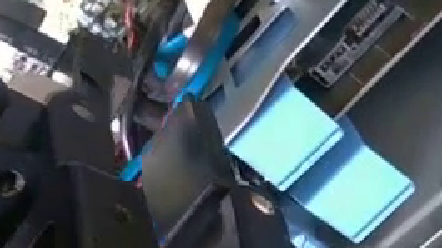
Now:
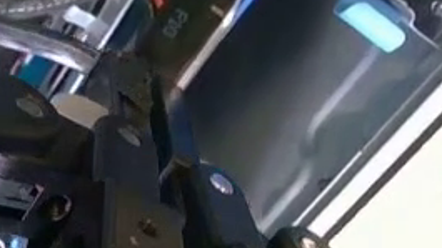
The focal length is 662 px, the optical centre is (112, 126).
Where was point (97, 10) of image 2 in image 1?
out of view
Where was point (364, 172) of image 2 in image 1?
out of view
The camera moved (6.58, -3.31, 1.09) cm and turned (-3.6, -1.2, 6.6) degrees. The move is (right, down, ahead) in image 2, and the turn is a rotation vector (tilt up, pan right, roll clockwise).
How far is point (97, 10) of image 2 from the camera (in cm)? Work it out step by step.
In image 1: out of view, so can't triangulate
Depth by eye ~ 20.5 cm
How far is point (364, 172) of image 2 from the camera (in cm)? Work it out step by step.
In image 1: out of view, so can't triangulate
Depth by eye ~ 16.3 cm
